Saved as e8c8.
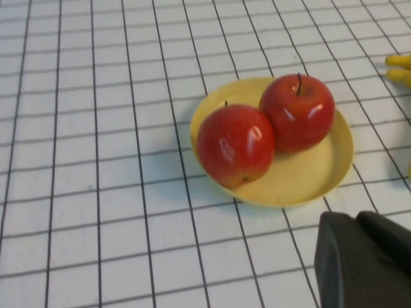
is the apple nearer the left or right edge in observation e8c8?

Right.

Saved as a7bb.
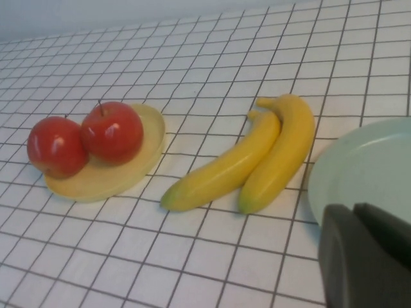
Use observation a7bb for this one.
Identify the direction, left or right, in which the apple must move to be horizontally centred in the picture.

Right.

